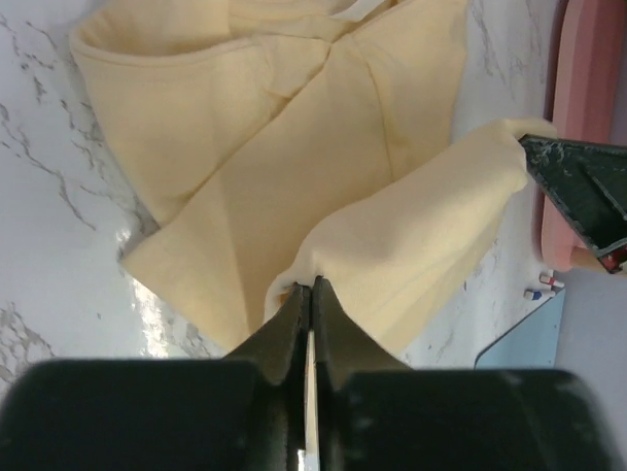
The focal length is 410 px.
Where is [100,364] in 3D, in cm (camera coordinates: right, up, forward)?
(-1.8, -1.1, 3.5)

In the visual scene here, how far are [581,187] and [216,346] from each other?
24.1cm

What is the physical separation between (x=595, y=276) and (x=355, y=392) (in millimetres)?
779

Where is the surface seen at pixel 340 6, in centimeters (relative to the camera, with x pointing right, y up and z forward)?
(1.7, 14.6, 25.6)

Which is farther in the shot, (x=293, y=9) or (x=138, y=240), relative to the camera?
(x=293, y=9)

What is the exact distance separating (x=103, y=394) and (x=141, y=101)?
0.188 metres

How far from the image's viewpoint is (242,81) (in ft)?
0.732

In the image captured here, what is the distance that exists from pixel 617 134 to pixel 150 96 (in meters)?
0.652

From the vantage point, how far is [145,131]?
19.5 cm

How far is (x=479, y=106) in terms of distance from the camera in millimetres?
389

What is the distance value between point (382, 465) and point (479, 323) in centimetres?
51.2

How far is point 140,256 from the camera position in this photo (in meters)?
0.205

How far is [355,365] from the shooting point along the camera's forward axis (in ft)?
0.113

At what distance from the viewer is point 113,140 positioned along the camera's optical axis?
0.187 m

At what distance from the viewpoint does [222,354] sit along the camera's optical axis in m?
0.252

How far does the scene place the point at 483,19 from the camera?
14.31 inches

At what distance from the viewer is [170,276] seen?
218mm

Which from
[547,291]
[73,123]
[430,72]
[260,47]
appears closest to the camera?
[73,123]

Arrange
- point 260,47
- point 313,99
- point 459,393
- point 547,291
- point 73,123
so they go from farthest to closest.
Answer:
point 547,291, point 313,99, point 260,47, point 73,123, point 459,393

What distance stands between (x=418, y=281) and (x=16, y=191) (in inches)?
6.97

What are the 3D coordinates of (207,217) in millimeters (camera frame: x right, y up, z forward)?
(-59, 10, 226)

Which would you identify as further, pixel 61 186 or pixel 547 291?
pixel 547 291

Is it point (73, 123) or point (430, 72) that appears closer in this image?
point (73, 123)
